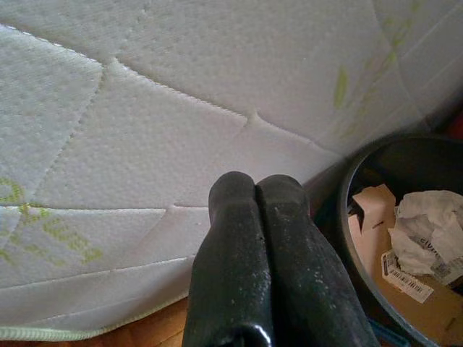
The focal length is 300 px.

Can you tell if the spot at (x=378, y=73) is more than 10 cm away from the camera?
Yes
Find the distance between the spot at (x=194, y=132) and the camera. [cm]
18.2 cm
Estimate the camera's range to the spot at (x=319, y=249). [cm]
6.1 cm
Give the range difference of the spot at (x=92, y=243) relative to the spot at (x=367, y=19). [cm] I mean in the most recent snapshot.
4.5 cm
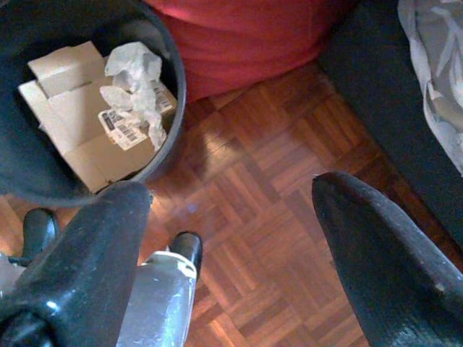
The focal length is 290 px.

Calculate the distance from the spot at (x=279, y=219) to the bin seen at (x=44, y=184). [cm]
44.6 cm
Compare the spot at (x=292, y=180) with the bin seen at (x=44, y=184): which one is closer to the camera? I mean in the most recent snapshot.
The bin seen at (x=44, y=184)
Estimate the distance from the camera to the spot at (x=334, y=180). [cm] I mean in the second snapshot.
9.0 cm
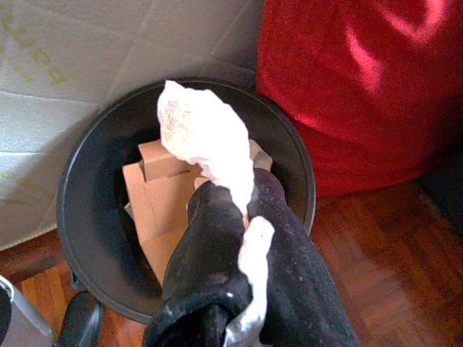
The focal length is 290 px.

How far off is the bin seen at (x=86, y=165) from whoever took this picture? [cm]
37.5 cm
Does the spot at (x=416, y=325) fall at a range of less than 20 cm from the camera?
No
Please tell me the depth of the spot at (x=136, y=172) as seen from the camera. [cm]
41.7 cm
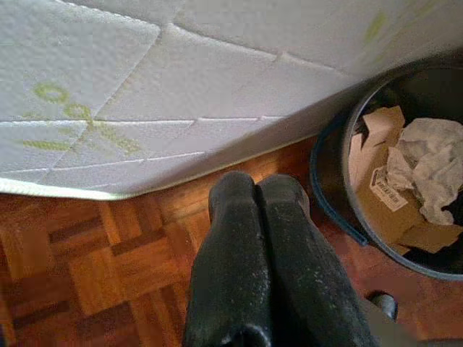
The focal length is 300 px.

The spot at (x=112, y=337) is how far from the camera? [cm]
60.7 cm
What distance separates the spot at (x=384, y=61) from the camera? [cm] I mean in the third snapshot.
29.1 cm
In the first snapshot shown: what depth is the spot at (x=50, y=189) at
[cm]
15.9 cm
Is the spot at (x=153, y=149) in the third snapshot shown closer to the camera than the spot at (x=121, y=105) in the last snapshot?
No
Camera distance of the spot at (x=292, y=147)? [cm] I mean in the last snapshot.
64.1 cm
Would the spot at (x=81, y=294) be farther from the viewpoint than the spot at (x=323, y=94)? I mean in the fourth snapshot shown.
Yes
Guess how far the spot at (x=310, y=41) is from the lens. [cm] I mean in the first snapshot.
17.1 cm
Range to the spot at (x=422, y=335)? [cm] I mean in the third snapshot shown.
52.8 cm
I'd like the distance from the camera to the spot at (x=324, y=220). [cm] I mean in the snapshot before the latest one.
60.1 cm
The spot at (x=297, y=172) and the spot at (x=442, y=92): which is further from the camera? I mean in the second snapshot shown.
The spot at (x=297, y=172)
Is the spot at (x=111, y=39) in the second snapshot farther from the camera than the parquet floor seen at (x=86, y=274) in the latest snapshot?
No
